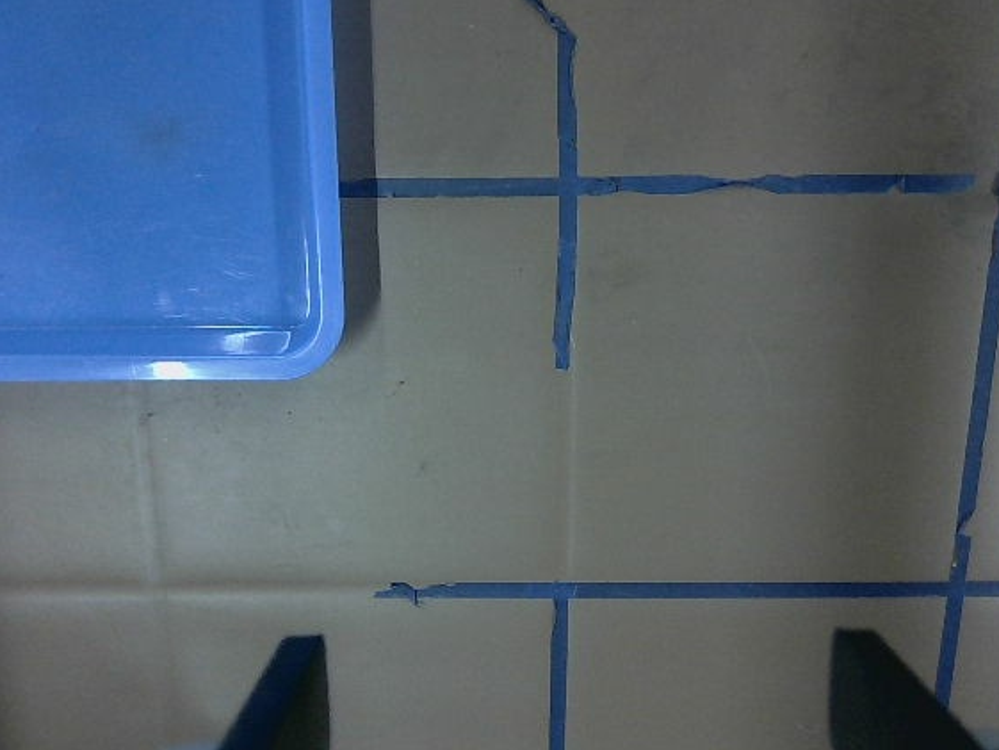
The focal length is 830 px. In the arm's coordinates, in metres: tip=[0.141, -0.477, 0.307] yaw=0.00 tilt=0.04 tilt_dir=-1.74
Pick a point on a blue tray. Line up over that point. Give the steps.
Blue tray: pixel (139, 179)
Spot straight below the gripper: (539, 369)
Gap right in the image ≈ -0.215 m
Gap up in the image ≈ 0.112 m
Image right, in the arm's axes = (cos(yaw), sin(yaw)) = (cos(0.00), sin(0.00)) = (1.000, 0.000)
Image up, in the arm's axes = (-sin(yaw), cos(yaw)) = (0.000, 1.000)
Move = gap right × image right + gap up × image up = -0.215 × (1.000, 0.000) + 0.112 × (0.000, 1.000) = (-0.215, 0.112) m
New position = tip + move = (0.141, -0.477) + (-0.215, 0.112) = (-0.074, -0.365) m
Length of the move = √((-0.215)² + 0.112²) = 0.242 m
Lined up before moving (within 0.02 m)? 0.242 ≥ 0.02, so no
